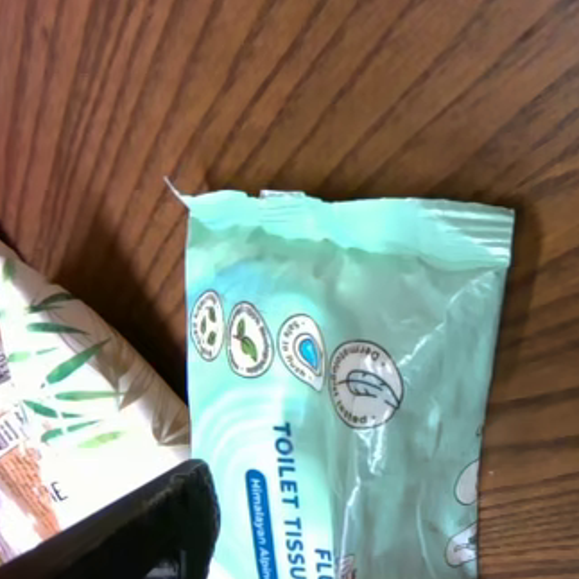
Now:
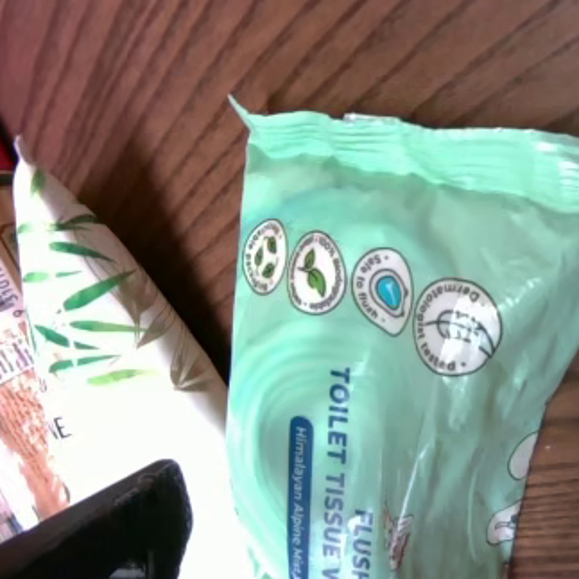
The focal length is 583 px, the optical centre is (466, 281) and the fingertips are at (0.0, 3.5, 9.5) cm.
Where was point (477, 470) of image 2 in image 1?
[420, 503]
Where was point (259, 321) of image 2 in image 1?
[208, 385]
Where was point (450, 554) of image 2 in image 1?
out of view
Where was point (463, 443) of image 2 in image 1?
[390, 484]
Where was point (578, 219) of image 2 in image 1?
[459, 276]
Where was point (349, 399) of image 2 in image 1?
[293, 450]
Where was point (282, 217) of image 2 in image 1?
[217, 289]
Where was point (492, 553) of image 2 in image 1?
[455, 574]
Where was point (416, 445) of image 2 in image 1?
[344, 492]
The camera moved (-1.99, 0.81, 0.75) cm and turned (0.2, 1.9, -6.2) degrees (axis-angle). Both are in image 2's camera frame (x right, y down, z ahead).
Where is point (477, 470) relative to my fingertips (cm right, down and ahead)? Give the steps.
Match in image 1: (420, 503)
Lens distortion: small
Corrected for the turn = (420, 503) rotated by (-0.2, -1.9, 6.2) degrees = (376, 499)
Disparity in x = 376 − 477 = -101 px
Pixels from centre = 376 − 466 = -90 px
Depth = (focal length × move right − pixels from centre × move ahead) / disparity = (583 × (-1.99) − (-90) × 0.75) / (-101) = (-1160.17 − (-67.5)) / (-101) = -1092.67 / (-101) = 10.8 cm
Right of the camera = (x − centre x) × depth / focal length = (477 − 466) × 10.8 / 583 = 0.2 cm
Down from the camera = (y − centre y) × depth / focal length = (470 − 281) × 10.8 / 583 = 3.5 cm
Offset = (right, down, depth) − fingertips = (0.2, 3.5, 10.8) − (0.0, 3.5, 9.5) = (0.2, 0.0, 1.3) cm
Between the fingers? maybe
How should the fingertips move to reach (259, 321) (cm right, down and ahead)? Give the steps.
Match in image 1: (208, 385)
Lens distortion: small
Corrected for the turn = (208, 385) rotated by (-0.2, -1.9, 6.2) degrees = (174, 359)
Disparity in x = 174 − 259 = -85 px
Pixels from centre = 174 − 466 = -292 px
Depth = (focal length × move right − pixels from centre × move ahead) / disparity = (583 × (-1.99) − (-292) × 0.75) / (-85) = (-1160.17 − (-219)) / (-85) = -941.17 / (-85) = 11.1 cm
Right of the camera = (x − centre x) × depth / focal length = (259 − 466) × 11.1 / 583 = -3.9 cm
Down from the camera = (y − centre y) × depth / focal length = (321 − 281) × 11.1 / 583 = 0.8 cm
Offset = (right, down, depth) − fingertips = (-3.9, 0.8, 11.1) − (0.0, 3.5, 9.5) = (-3.9, -2.7, 1.6) cm
Between the fingers? no
